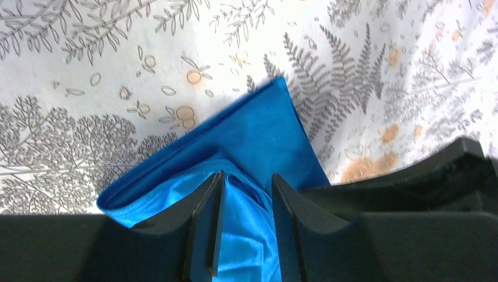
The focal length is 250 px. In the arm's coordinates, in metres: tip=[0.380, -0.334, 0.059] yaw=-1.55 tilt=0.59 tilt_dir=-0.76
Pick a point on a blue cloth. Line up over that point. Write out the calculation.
Blue cloth: pixel (249, 143)
Spot straight below the gripper: (224, 148)
Offset right in the image ≈ 0.020 m
Offset up in the image ≈ 0.001 m
Image right, in the arm's axes = (cos(yaw), sin(yaw)) = (cos(-1.55), sin(-1.55)) = (0.021, -1.000)
Image up, in the arm's axes = (-sin(yaw), cos(yaw)) = (1.000, 0.021)
Move = offset right × image right + offset up × image up = 0.020 × (0.021, -1.000) + 0.001 × (1.000, 0.021) = (0.001, -0.020) m
Target = tip + move = (0.380, -0.334) + (0.001, -0.020) = (0.381, -0.354) m
Length of the move = √(0.001² + (-0.020)²) = 0.02002 m
Lined up to begin with (within 0.02 m)? 0.02002 ≥ 0.02, so no
